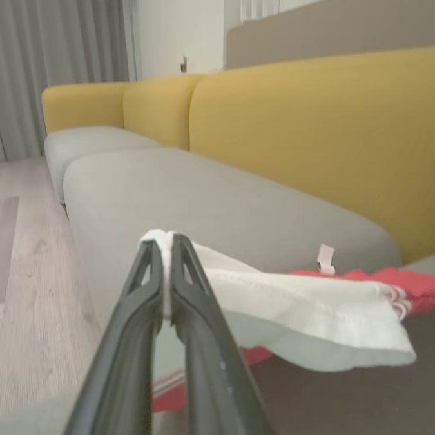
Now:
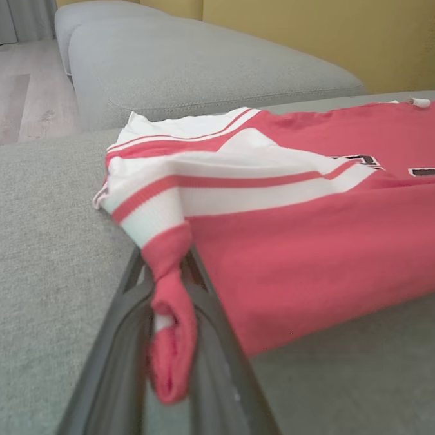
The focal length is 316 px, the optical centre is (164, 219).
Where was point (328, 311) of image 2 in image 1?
out of view
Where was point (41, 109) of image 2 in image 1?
[33, 239]
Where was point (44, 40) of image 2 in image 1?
[32, 158]
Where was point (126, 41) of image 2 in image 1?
[131, 191]
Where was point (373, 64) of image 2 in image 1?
[391, 211]
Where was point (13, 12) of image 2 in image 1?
[3, 134]
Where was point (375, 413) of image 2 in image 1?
out of view
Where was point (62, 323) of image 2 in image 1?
out of view
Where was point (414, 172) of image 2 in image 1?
out of view
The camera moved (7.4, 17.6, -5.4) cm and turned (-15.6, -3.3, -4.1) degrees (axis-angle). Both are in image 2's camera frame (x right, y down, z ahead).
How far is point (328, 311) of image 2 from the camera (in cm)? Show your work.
Same point in image 1: out of view, so can't triangulate
Depth ≈ 11.9 cm
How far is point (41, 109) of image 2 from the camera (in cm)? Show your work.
Same point in image 1: (33, 239)
Lens distortion: small
Corrected for the turn = (33, 239) rotated by (15.6, 3.3, 4.1) degrees = (53, 144)
Parallax in y = 144 − 109 = 35 px
Pixels from centre = 144 − 219 = -75 px
Depth = (focal length × move down − pixels from centre × move ahead) / parallax = (316 × 17.6 − (-75) × (-5.4)) / 35 = (5561.6 − 405) / 35 = 5156.6 / 35 = 147.3 cm
